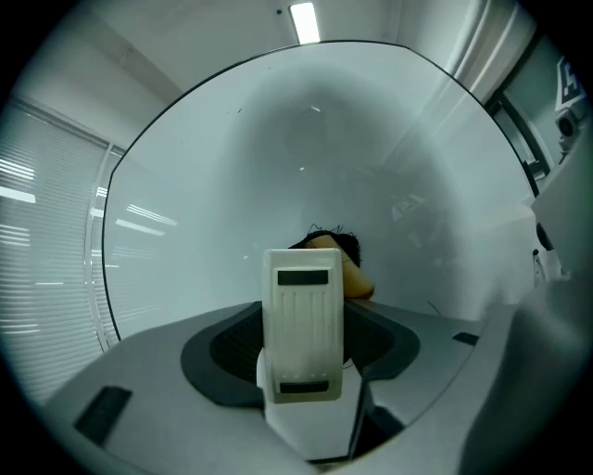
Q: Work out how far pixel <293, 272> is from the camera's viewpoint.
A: Looks like 80 millimetres.
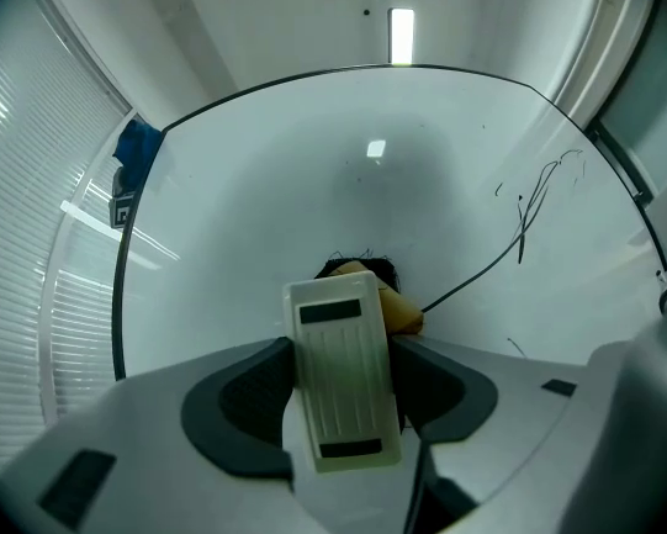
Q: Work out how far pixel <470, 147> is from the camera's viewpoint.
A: Looks like 171 millimetres.
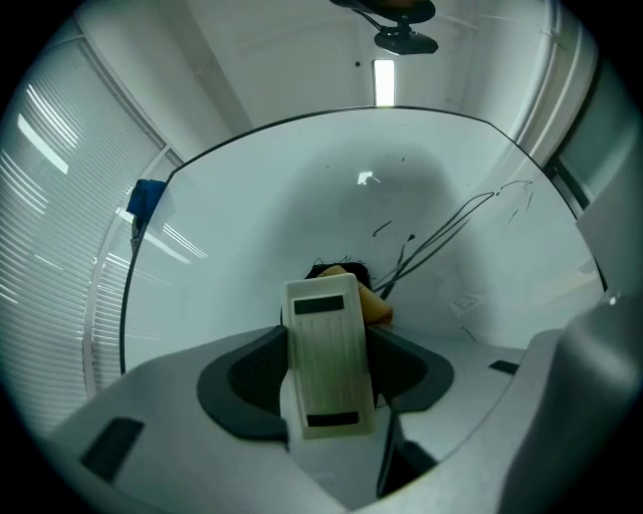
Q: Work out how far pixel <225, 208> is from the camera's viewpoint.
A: Looks like 187 millimetres.
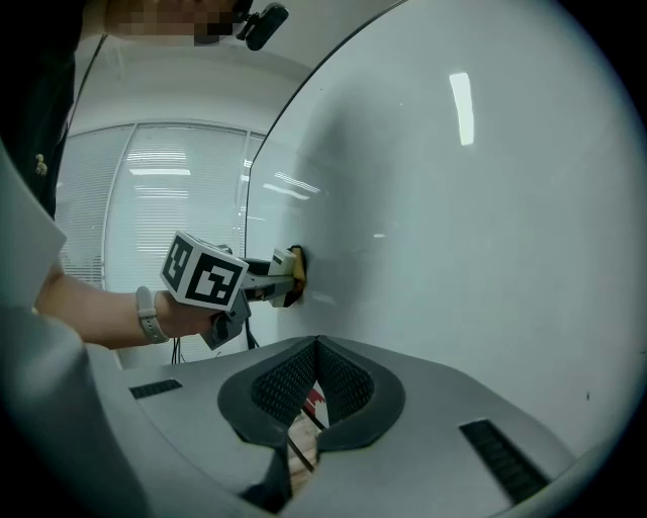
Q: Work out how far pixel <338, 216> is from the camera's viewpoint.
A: Looks like 212 millimetres.
